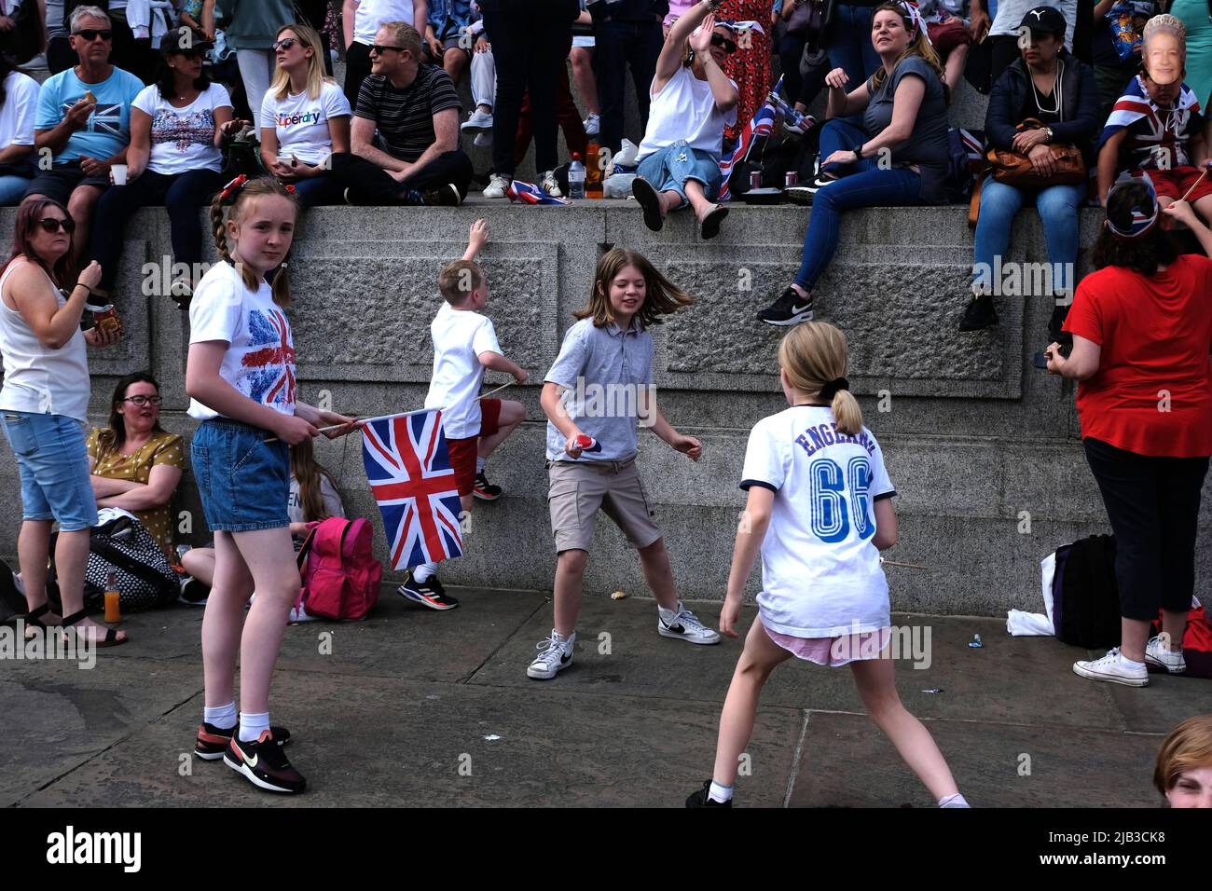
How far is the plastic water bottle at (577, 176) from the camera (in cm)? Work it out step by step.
Edges: (576, 159), (576, 199)
Physical span ≈ 25.6 cm
Span in the image = 199 − 159 = 40 px
Focal length ≈ 1350 px
Depth = focal length × physical span / span in the image = 1350 × 25.6 / 40 = 864.0 cm
